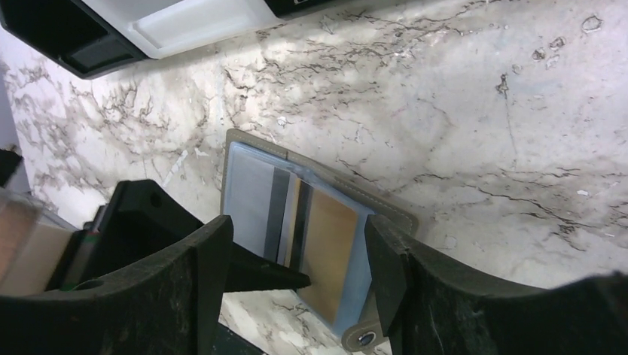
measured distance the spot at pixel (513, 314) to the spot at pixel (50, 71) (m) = 0.546
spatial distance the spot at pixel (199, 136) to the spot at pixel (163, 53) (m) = 0.073
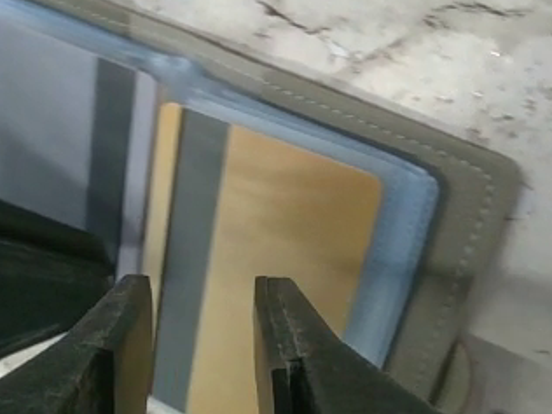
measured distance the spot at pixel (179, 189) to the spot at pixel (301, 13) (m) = 0.055
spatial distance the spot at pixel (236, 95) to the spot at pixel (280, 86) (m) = 0.012
